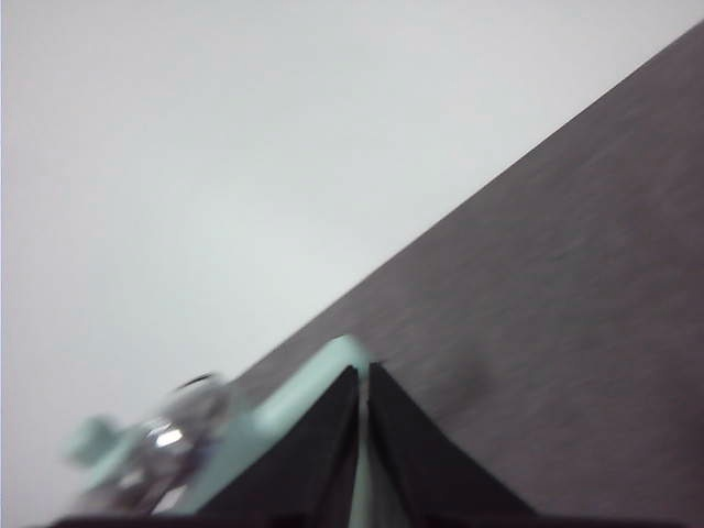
Q: What's the depth to pixel (435, 129)?
[a] 0.696 m
[b] 1.064 m
A: a
Q: How far does pixel (589, 338) lie from the point of view of this shot?
[a] 0.242 m
[b] 0.345 m
A: b
Q: Determine the additional camera distance of pixel (97, 46) over pixel (501, 374).
[a] 0.288 m
[b] 0.530 m
A: a
Q: Tell me the distance from the viewpoint to pixel (527, 402).
[a] 0.740 m
[b] 0.339 m
A: b
Q: Which is the more faraway one, pixel (337, 207) or pixel (270, 422)?
[a] pixel (270, 422)
[b] pixel (337, 207)
A: b
